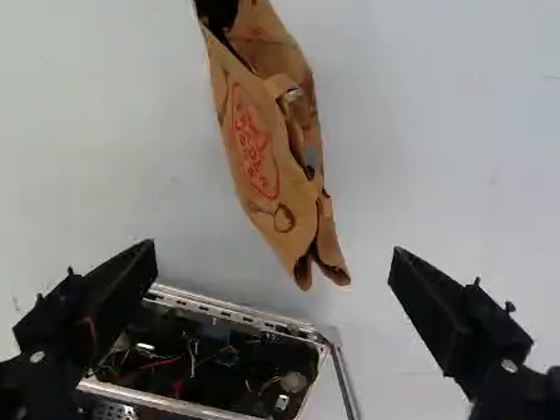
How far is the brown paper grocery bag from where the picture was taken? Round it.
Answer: 40 cm
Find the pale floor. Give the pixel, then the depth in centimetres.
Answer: column 486, row 126, 64 cm
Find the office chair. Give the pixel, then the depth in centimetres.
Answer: I don't see the office chair anywhere in the frame.
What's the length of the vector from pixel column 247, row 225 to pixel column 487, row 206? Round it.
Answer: 55 cm
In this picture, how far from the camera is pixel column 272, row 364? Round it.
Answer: 66 cm
